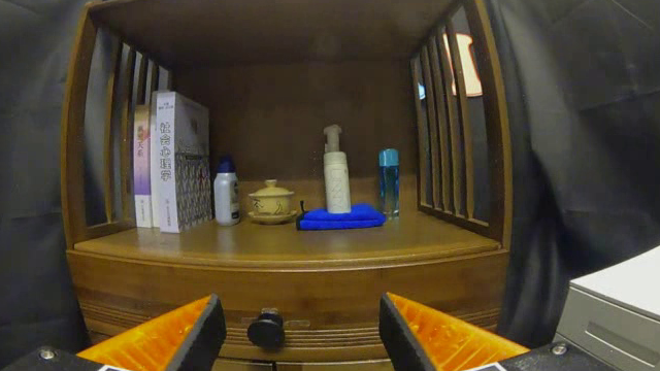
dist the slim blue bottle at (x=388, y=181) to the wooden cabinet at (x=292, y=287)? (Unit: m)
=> About 0.326 meters
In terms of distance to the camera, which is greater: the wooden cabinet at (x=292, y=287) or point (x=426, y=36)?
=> Point (x=426, y=36)
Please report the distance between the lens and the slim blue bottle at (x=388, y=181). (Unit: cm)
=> About 60.4 centimeters
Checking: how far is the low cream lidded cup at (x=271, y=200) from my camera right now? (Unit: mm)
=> About 566 millimeters
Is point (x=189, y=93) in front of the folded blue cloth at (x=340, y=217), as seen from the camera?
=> No
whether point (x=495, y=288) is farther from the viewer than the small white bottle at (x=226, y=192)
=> No
